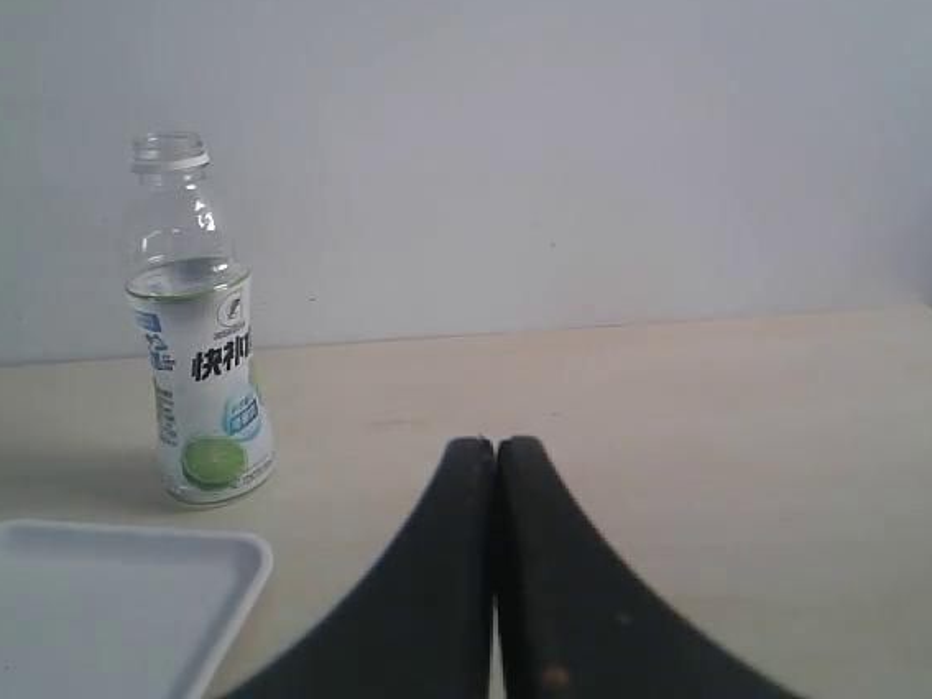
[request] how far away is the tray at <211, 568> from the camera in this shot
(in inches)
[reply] 18.1 inches
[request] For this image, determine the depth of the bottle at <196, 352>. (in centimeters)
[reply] 47.7 centimeters
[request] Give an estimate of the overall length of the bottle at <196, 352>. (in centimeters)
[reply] 22.9 centimeters
